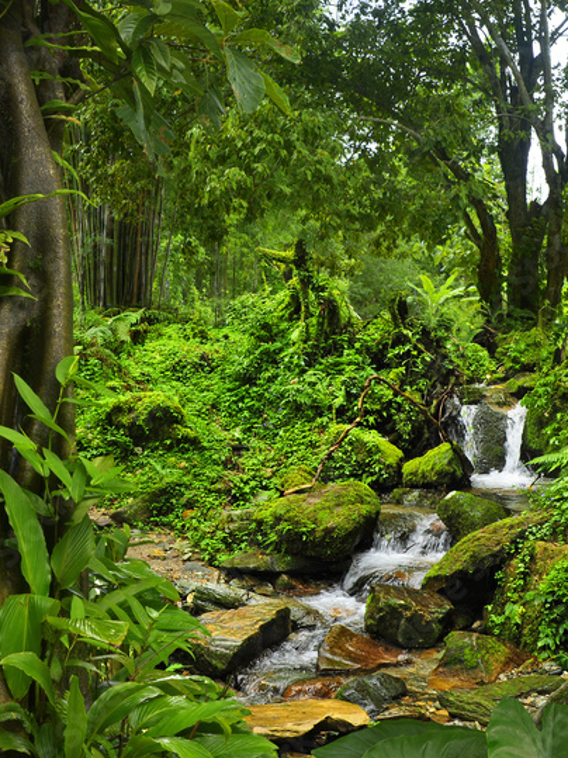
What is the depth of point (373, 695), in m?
4.672
